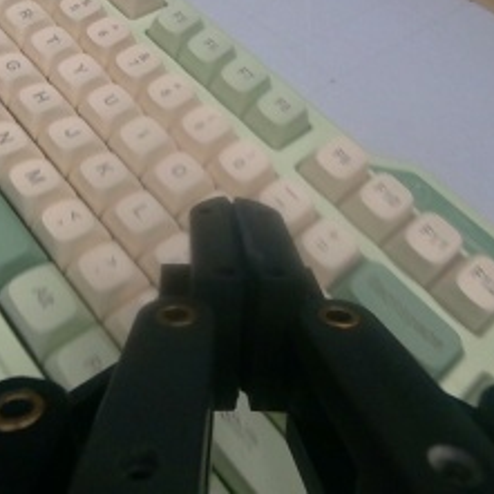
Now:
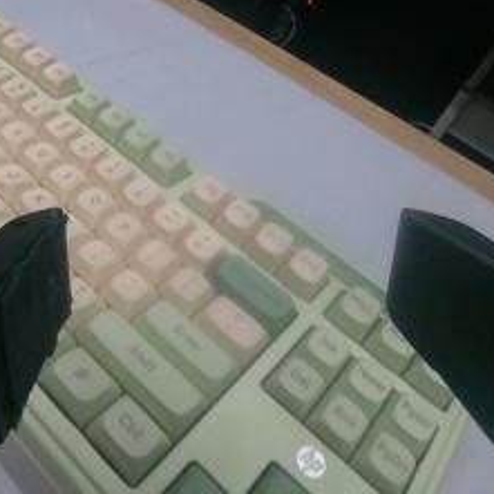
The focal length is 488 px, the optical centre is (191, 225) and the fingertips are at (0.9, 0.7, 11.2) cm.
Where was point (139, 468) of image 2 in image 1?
out of view
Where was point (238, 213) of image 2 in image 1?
[380, 195]
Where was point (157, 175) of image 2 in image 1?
[265, 132]
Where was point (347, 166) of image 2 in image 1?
out of view
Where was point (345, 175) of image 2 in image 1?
out of view
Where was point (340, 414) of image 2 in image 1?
out of view
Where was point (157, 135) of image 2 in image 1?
[267, 72]
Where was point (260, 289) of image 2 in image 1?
[410, 316]
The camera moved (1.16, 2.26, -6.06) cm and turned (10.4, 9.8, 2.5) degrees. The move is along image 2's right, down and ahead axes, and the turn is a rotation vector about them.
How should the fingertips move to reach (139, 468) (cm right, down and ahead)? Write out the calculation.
In image 1: out of view, so can't triangulate
Depth ≈ 14.6 cm
Right of the camera = (x − centre x) × depth / focal length = (139 − 191) × 14.6 / 488 = -1.6 cm
Down from the camera = (y − centre y) × depth / focal length = (468 − 225) × 14.6 / 488 = 7.3 cm
Offset = (right, down, depth) − fingertips = (-1.6, 7.3, 14.6) − (0.9, 0.7, 11.2) = (-2.5, 6.6, 3.4) cm
Between the fingers? no
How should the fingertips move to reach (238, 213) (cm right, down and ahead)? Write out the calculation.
In image 1: (380, 195)
Lens distortion: small
With the camera's turn undone = (380, 195) rotated by (-10.4, -9.8, -2.5) degrees = (290, 277)
Shift in y = 277 − 213 = 64 px
Pixels from centre = 277 − 225 = 52 px
Depth = (focal length × move down − pixels from centre × move ahead) / shift = (488 × 2.26 − 52 × (-6.06)) / 64 = (1102.88 − (-315.12)) / 64 = 1418 / 64 = 22.2 cm
Right of the camera = (x − centre x) × depth / focal length = (238 − 191) × 22.2 / 488 = 2.1 cm
Down from the camera = (y − centre y) × depth / focal length = (213 − 225) × 22.2 / 488 = -0.5 cm
Offset = (right, down, depth) − fingertips = (2.1, -0.5, 22.2) − (0.9, 0.7, 11.2) = (1.2, -1.2, 11.0) cm
Between the fingers? no
